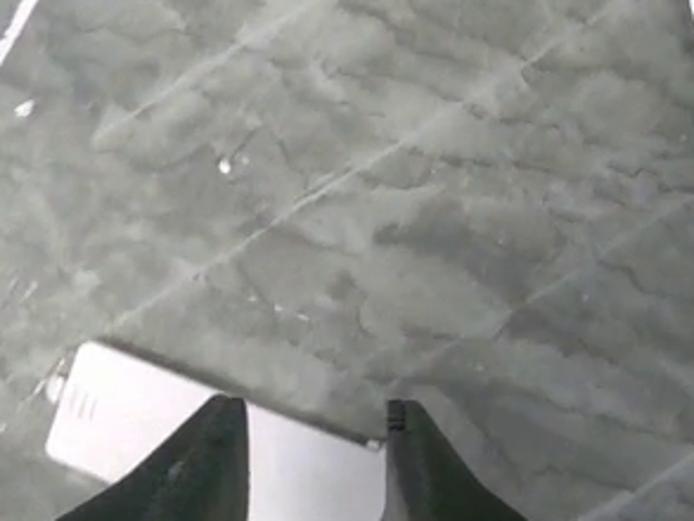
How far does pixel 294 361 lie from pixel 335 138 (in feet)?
0.13

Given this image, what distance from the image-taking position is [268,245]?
0.18m

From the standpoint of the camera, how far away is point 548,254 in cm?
17.9

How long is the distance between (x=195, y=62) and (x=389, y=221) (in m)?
0.04

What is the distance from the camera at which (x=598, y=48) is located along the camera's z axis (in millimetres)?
173

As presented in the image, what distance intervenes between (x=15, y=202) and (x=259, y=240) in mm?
44

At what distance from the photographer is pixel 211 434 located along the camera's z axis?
0.400 ft

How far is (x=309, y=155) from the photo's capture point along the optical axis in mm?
178

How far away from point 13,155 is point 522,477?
0.11m

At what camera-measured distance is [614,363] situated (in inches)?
7.12

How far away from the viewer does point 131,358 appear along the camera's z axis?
18.6 centimetres

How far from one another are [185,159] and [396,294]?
44 millimetres

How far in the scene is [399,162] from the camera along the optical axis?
0.18 metres

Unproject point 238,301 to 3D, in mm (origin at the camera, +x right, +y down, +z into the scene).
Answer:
(-19, 7, 183)

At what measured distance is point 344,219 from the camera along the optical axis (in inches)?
7.07

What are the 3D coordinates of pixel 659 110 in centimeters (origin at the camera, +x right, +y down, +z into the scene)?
(5.3, -2.5, 17.4)

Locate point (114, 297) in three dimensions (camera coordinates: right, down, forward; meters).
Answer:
(-0.042, 0.007, 0.184)

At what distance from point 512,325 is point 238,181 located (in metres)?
0.05
